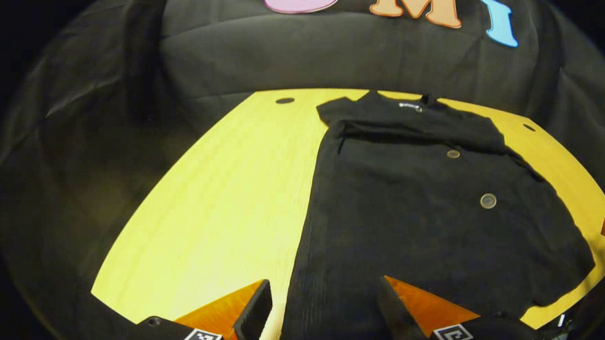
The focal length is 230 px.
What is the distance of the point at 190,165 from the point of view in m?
0.336

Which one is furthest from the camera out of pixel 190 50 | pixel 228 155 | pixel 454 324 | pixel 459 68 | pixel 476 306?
pixel 190 50

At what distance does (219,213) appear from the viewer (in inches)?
9.43

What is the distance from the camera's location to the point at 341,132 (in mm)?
327

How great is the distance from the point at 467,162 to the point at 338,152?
19.2 centimetres

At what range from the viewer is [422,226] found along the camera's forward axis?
0.605 feet

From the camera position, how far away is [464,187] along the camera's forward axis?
215mm

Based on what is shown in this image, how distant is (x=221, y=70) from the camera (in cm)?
69.9

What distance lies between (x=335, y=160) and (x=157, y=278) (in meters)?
0.269

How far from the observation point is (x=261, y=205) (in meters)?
0.245

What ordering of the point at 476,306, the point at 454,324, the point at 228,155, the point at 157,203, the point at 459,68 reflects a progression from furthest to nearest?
1. the point at 459,68
2. the point at 228,155
3. the point at 157,203
4. the point at 476,306
5. the point at 454,324

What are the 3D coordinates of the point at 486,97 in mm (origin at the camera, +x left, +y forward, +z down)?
(-680, 565, -342)

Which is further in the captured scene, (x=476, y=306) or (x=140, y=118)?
(x=140, y=118)

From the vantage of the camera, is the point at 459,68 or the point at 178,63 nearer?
the point at 459,68

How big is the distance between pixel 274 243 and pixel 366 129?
0.230 m

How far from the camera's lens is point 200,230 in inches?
8.60

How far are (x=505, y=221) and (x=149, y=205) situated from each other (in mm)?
467

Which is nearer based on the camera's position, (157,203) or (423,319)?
(423,319)

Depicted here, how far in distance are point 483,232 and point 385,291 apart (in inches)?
5.69

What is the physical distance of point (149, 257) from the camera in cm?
18.6

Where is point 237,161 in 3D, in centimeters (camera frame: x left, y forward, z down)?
(9.9, 32.7, -1.6)

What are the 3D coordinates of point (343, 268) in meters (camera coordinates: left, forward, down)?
(-0.033, 0.162, 0.093)

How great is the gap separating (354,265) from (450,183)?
0.552ft
